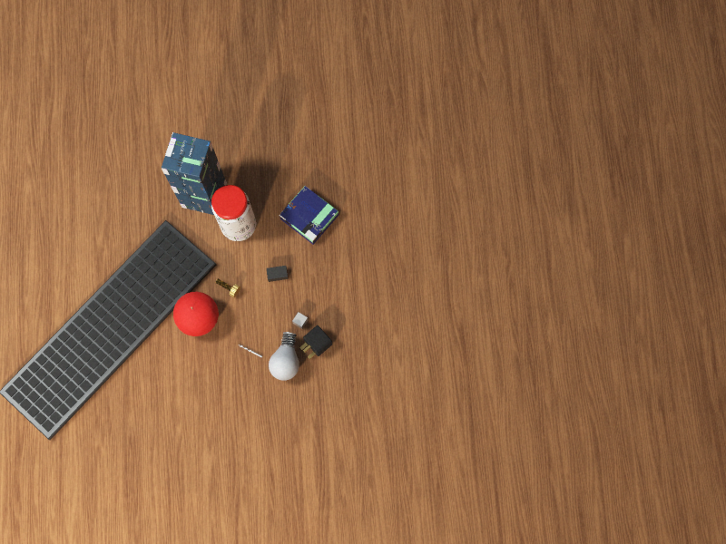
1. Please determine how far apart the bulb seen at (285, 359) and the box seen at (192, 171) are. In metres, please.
0.37
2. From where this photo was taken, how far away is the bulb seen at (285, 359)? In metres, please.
1.99
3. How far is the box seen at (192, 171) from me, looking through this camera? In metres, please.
1.92
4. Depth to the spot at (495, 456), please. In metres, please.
1.98
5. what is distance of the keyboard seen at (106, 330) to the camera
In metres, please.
2.04
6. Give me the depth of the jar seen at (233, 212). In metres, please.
1.98
